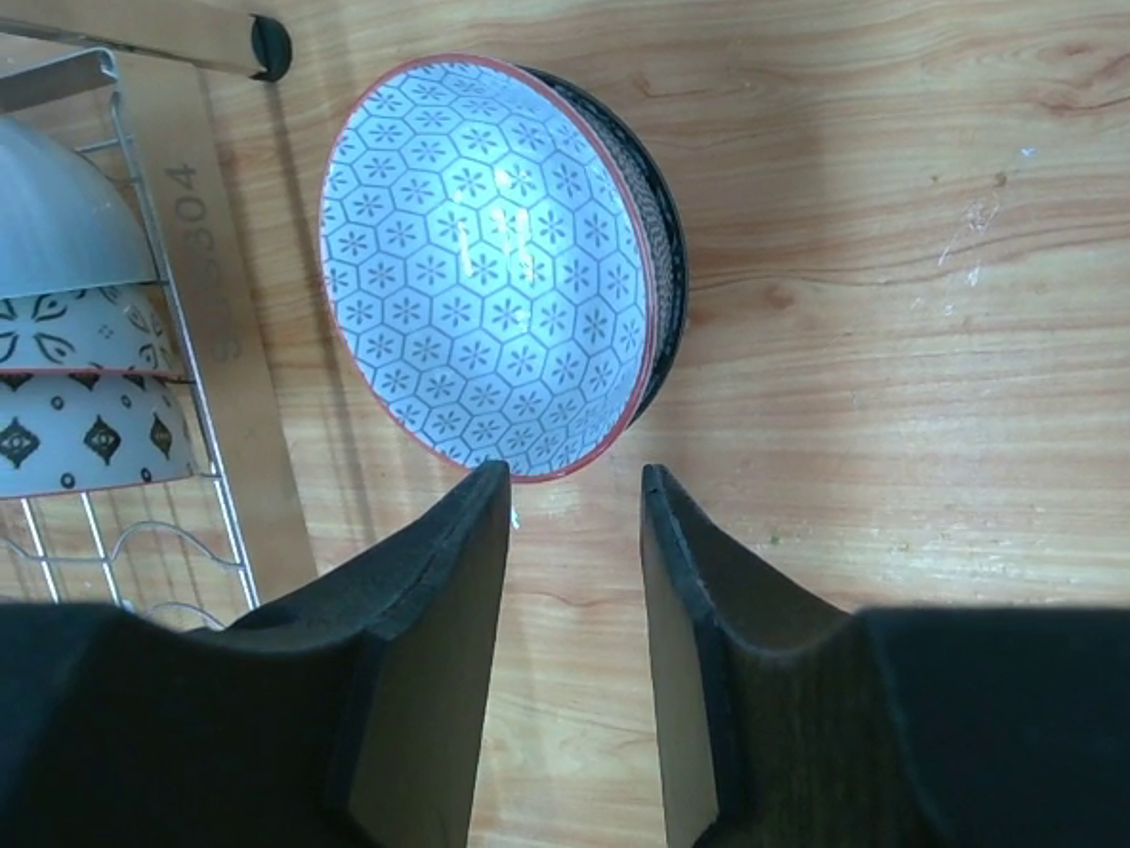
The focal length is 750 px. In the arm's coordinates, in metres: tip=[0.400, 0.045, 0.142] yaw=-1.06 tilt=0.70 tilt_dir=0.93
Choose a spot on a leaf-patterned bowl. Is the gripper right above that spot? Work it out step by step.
Leaf-patterned bowl: at (96, 327)
Where the gripper would land: (636, 423)
Gap right in the picture ≈ -0.175 m
Gap up in the picture ≈ 0.018 m
Picture right, in the arm's axes = (cos(yaw), sin(yaw)) = (cos(-1.06), sin(-1.06)) = (0.489, -0.872)
Picture up, in the arm's axes = (-sin(yaw), cos(yaw)) = (0.872, 0.489)
Move = gap right * picture right + gap up * picture up = -0.175 * (0.489, -0.872) + 0.018 * (0.872, 0.489) = (-0.070, 0.161) m
New position = tip + move = (0.400, 0.045) + (-0.070, 0.161) = (0.330, 0.206) m
Length of the move = sqrt((-0.070)^2 + 0.161^2) = 0.176 m
Lined up (within 0.02 m)? 0.176 >= 0.02, so no
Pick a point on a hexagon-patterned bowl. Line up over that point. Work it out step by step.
Hexagon-patterned bowl: at (493, 247)
Where the gripper would land: (636, 423)
Gap right in the picture ≈ -0.067 m
Gap up in the picture ≈ 0.041 m
Picture right, in the arm's axes = (cos(yaw), sin(yaw)) = (cos(-1.06), sin(-1.06)) = (0.489, -0.872)
Picture up, in the arm's axes = (-sin(yaw), cos(yaw)) = (0.872, 0.489)
Move = gap right * picture right + gap up * picture up = -0.067 * (0.489, -0.872) + 0.041 * (0.872, 0.489) = (0.003, 0.078) m
New position = tip + move = (0.400, 0.045) + (0.003, 0.078) = (0.403, 0.123) m
Length of the move = sqrt(0.003^2 + 0.078^2) = 0.078 m
Lined up before the move (within 0.02 m)? 0.078 >= 0.02, so no
